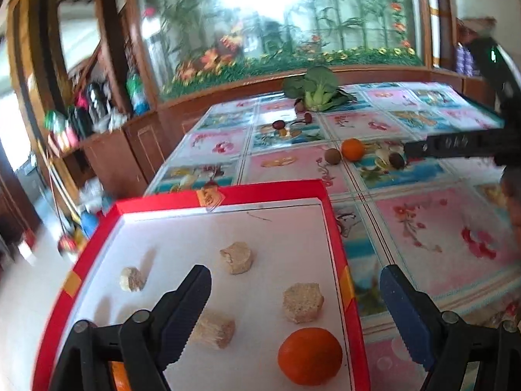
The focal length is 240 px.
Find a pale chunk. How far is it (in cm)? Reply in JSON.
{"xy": [302, 303], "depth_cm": 13.7}
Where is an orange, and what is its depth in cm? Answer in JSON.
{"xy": [311, 353], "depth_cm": 10.1}
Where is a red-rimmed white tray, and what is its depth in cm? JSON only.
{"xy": [238, 386], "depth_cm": 10.9}
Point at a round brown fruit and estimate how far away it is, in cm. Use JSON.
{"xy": [332, 155], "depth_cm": 30.4}
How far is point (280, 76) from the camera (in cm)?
116.8
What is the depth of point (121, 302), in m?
0.16
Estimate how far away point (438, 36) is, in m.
1.13
